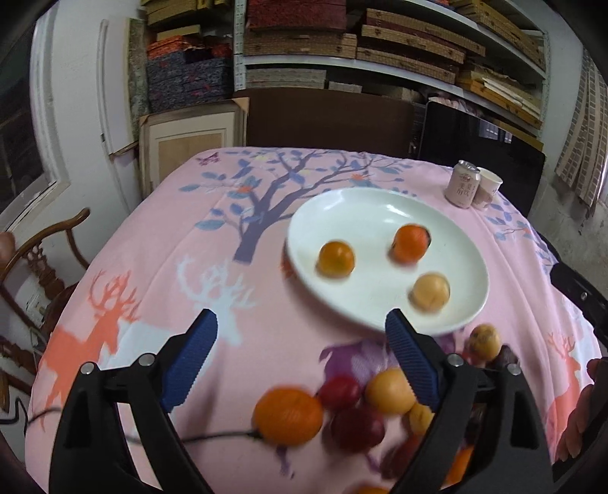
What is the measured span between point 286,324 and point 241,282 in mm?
70

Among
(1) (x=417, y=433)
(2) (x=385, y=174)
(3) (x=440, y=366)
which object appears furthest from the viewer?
(2) (x=385, y=174)

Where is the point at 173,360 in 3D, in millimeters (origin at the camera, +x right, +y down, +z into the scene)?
(-48, 41, 71)

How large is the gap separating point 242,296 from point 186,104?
4.316 ft

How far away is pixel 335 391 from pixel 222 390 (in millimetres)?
90

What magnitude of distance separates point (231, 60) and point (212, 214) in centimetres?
110.0

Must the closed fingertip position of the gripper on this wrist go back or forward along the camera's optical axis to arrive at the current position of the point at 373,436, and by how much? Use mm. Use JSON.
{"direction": "back", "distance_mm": 19}

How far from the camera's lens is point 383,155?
0.584 metres

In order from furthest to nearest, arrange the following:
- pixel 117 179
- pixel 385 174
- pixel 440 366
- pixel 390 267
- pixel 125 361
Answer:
pixel 117 179 > pixel 385 174 > pixel 390 267 > pixel 125 361 > pixel 440 366

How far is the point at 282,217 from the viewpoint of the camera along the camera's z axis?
335 millimetres

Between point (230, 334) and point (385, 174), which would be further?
point (385, 174)

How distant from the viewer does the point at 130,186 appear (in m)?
1.088

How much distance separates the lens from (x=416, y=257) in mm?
250

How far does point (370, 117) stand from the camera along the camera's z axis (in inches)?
37.81

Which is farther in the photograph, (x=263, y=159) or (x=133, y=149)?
(x=133, y=149)

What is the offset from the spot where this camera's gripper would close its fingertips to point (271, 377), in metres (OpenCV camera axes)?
(-0.024, 0.070, 0.042)

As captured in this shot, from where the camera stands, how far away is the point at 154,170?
108.3cm

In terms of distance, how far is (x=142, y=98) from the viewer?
0.934m

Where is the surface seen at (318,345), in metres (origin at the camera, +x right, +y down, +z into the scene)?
(0.016, 0.085, 0.197)

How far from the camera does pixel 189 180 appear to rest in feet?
1.382

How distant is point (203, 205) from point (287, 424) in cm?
33.3

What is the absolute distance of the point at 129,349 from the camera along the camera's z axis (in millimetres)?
165

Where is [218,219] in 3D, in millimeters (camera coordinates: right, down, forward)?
(-121, -47, 329)

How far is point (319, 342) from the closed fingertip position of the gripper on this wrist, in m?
0.086

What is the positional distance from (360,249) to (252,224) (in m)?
0.152

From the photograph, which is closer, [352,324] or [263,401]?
[263,401]

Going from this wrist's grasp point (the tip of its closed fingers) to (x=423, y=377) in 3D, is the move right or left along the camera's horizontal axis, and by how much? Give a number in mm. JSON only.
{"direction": "right", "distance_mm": 46}
